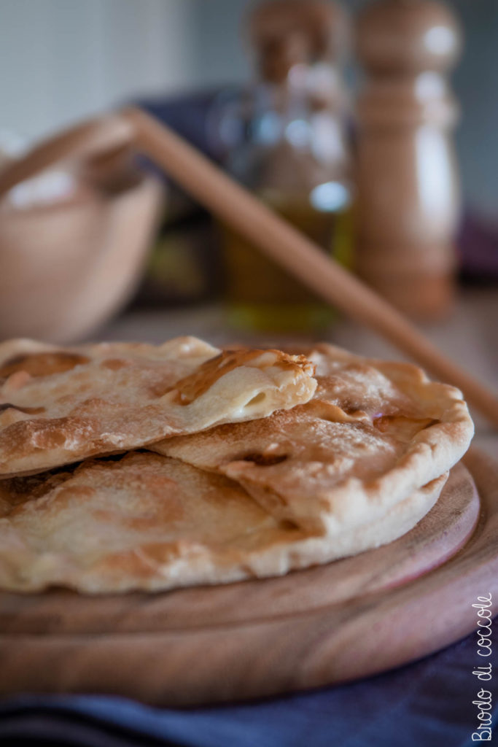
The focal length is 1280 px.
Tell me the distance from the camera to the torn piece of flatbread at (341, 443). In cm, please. 47.8
